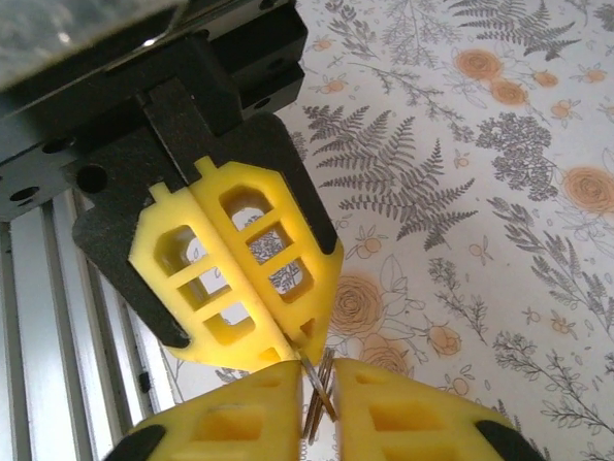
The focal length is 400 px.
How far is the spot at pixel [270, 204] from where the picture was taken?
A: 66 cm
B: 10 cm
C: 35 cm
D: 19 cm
B
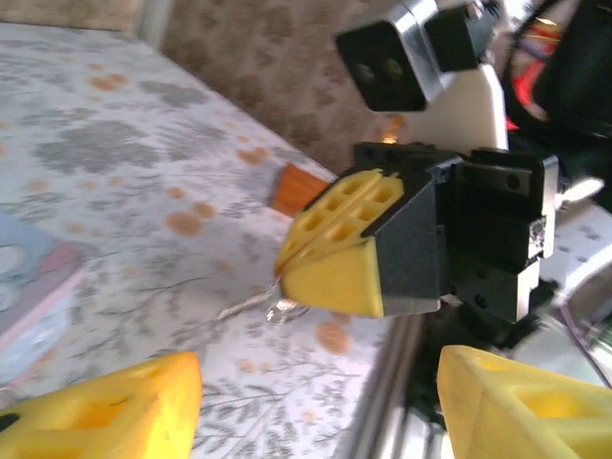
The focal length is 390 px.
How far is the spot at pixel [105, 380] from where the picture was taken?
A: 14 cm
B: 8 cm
B
